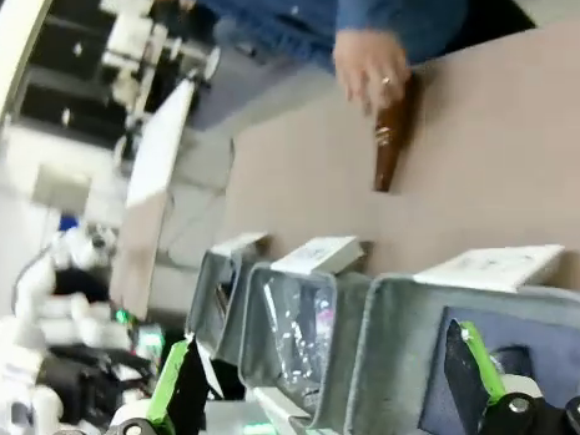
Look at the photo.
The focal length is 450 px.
### Find the distance between the surface at (6, 4) and the camera. Give it in metres. Digits only.
4.1

### What distance is the surface at (131, 254) from the camera at (metres)? Digits only.
2.5

### Depth of the surface at (420, 52) minus depth of the surface at (571, 380) (metres)? Digits only.
0.4

